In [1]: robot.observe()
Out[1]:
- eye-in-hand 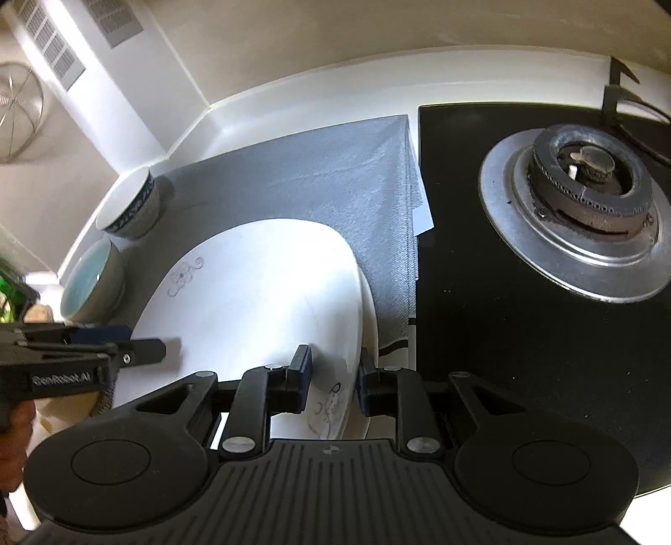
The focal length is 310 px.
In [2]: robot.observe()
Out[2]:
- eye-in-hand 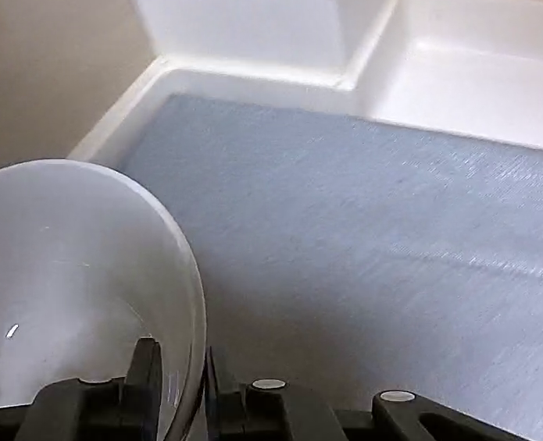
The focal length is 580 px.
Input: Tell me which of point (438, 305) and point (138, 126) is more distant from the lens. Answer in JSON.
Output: {"estimate": "point (138, 126)"}
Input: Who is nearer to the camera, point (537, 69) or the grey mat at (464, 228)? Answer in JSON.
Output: {"estimate": "grey mat at (464, 228)"}
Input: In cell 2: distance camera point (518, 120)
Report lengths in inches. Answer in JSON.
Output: {"estimate_in": 14.9}
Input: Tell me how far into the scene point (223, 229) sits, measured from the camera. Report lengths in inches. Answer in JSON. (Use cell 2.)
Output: {"estimate_in": 14.2}
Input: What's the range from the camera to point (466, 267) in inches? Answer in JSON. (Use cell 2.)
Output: {"estimate_in": 12.3}
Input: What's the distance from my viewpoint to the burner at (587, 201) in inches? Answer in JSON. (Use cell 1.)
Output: {"estimate_in": 5.7}
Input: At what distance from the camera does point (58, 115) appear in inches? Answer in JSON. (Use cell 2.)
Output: {"estimate_in": 13.7}
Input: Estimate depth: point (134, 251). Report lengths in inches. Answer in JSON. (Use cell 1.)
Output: {"estimate_in": 14.7}
